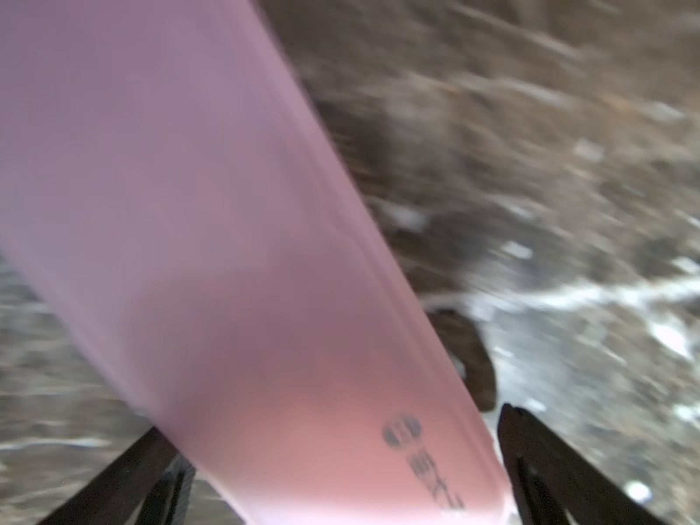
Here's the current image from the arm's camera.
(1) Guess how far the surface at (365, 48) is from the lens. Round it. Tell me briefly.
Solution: It's about 7 centimetres away.
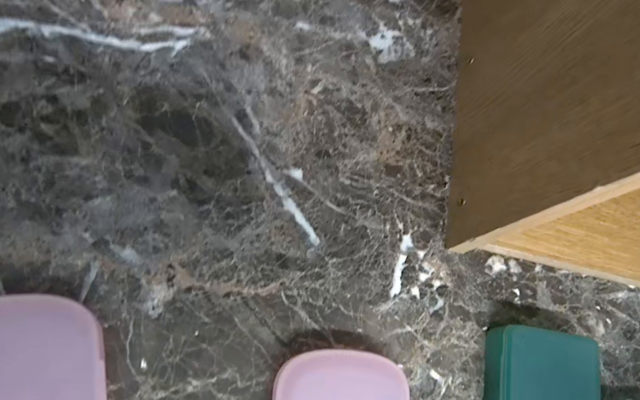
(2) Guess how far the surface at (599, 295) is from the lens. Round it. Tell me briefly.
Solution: It's about 31 centimetres away.
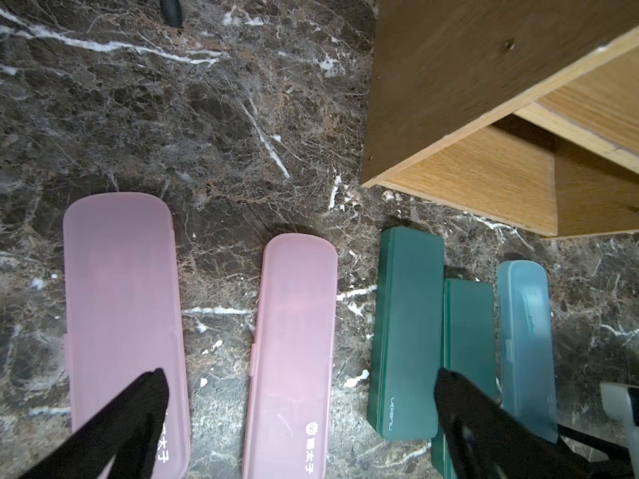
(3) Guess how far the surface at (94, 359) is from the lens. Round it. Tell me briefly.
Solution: It's about 19 centimetres away.
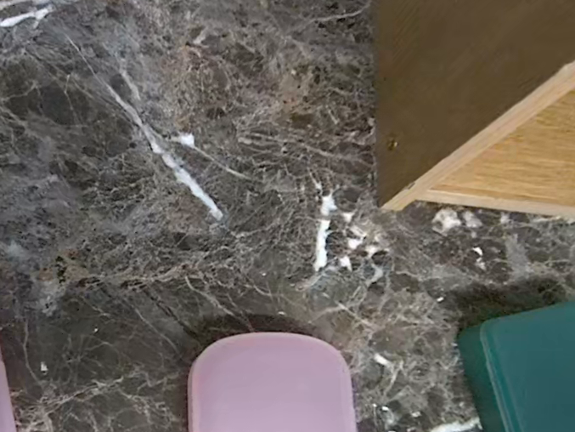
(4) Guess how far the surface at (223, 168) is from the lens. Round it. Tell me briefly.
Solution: It's about 29 centimetres away.
